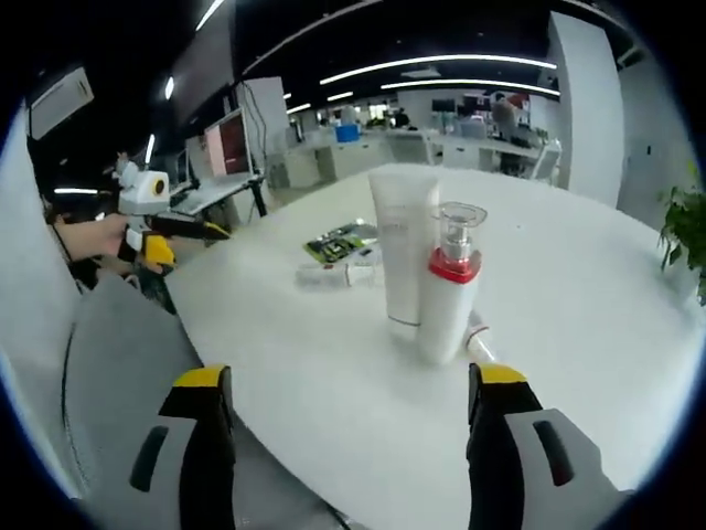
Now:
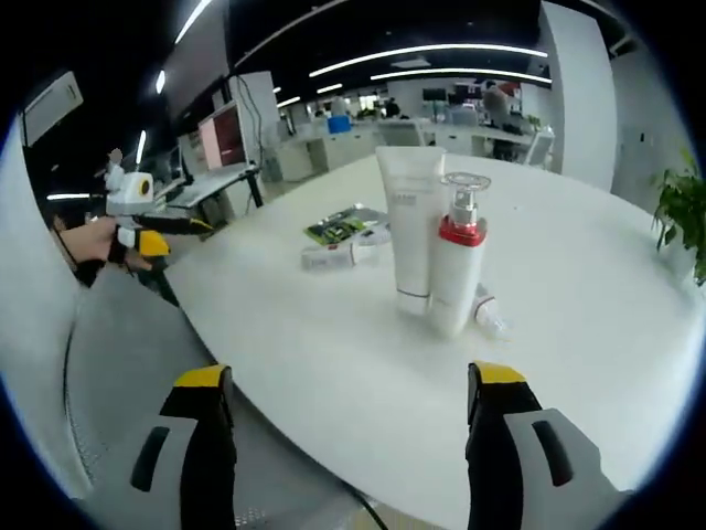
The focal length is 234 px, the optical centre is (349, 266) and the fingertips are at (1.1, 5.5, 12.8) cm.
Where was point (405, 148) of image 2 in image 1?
[402, 171]
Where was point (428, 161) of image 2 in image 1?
[422, 190]
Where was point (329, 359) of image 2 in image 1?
[318, 381]
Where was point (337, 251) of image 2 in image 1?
[332, 271]
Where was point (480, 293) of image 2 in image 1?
[473, 322]
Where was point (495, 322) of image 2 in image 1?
[487, 353]
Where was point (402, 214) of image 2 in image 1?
[393, 244]
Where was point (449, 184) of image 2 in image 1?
[441, 218]
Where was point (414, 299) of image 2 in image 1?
[405, 327]
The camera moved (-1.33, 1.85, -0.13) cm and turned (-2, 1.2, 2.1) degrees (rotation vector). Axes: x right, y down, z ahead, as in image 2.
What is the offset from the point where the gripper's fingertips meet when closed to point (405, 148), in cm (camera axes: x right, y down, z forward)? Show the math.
In image 1: (402, 171)
Lens distortion: too large to triangulate
Depth by eye: about 17.1 cm
Right of the camera: about 4.6 cm
Down from the camera: about -9.7 cm
Offset = (right, down, depth) - fingertips = (4.6, -9.7, 17.1) - (1.1, 5.5, 12.8) = (3.5, -15.2, 4.3) cm
Is that point where the fingertips would close? no
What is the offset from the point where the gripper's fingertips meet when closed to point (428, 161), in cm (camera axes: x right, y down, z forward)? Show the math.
In image 1: (422, 190)
Lens distortion: too large to triangulate
Depth by eye: about 16.7 cm
Right of the camera: about 6.4 cm
Down from the camera: about -8.4 cm
Offset = (right, down, depth) - fingertips = (6.4, -8.4, 16.7) - (1.1, 5.5, 12.8) = (5.3, -13.9, 3.9) cm
Is that point where the fingertips would close? no
